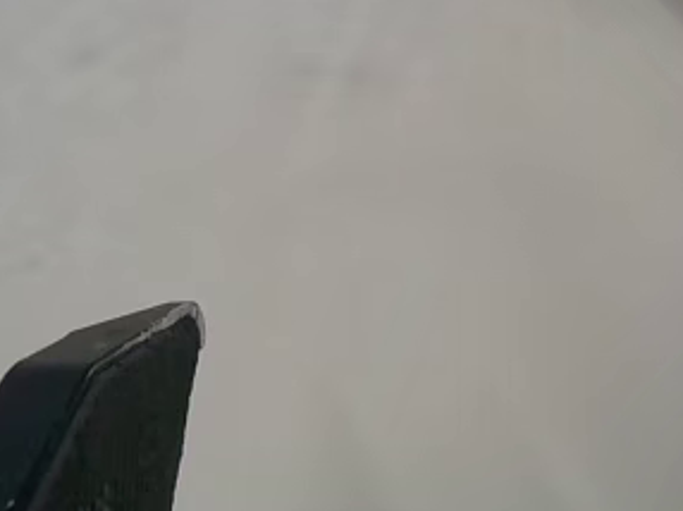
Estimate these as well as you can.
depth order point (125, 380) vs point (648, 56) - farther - point (648, 56)
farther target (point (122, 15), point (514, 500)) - point (122, 15)
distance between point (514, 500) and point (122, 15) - 15 cm
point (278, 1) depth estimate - 23 cm
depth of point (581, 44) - 21 cm
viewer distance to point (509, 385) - 16 cm
